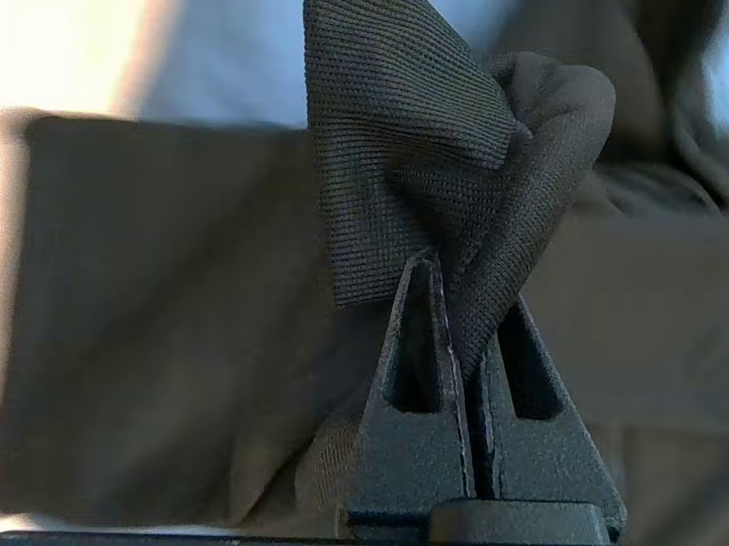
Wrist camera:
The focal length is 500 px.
Operator: What distance is the spot at (x=207, y=28) from the camera at? No need to be exact.
Robot: 32 centimeters
Operator: Tell me the distance between the spot at (x=153, y=36) and the spot at (x=207, y=28). No need to be exact.
Robot: 3 centimeters
Operator: Is it more than 60 centimeters from the camera to the spot at (x=183, y=81)? (Y/N)
Robot: N
Operator: Given 70 centimeters, is the spot at (x=180, y=92) nearer the camera than that? (Y/N)
Robot: Y
Operator: Compute the norm of the vector from the spot at (x=86, y=69) to the spot at (x=207, y=70). No need to be exact.
Robot: 7 centimeters
